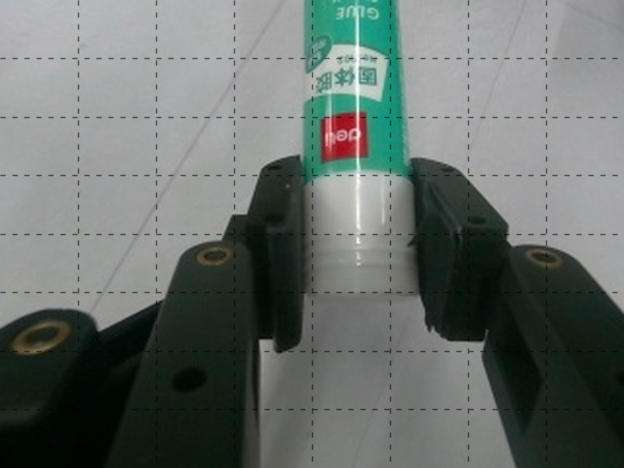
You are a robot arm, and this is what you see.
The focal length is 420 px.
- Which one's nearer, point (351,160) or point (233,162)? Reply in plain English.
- Point (351,160), I think.
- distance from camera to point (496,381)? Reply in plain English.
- Close to 7.4 cm.
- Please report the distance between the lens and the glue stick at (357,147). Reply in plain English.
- I'd estimate 8.1 cm.
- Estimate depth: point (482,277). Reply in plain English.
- Approximately 7.2 cm.
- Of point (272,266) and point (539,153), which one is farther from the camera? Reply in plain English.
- Probably point (539,153).
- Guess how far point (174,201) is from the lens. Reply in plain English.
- Point (174,201) sits about 14.5 cm away.
